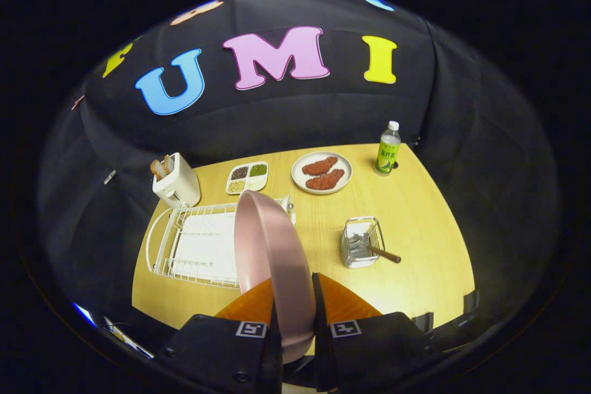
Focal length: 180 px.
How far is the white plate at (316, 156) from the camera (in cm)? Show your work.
Actual size ≈ 20.4 cm
Opposite edges: (291, 172), (352, 172)
Apparent size = 352 − 291 = 61 px
Depth = focal length × actual size / apparent size = 180 × 20.4 / 61 = 60.2 cm
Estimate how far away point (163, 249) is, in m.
0.41
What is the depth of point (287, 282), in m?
0.09
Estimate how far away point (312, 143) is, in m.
0.79
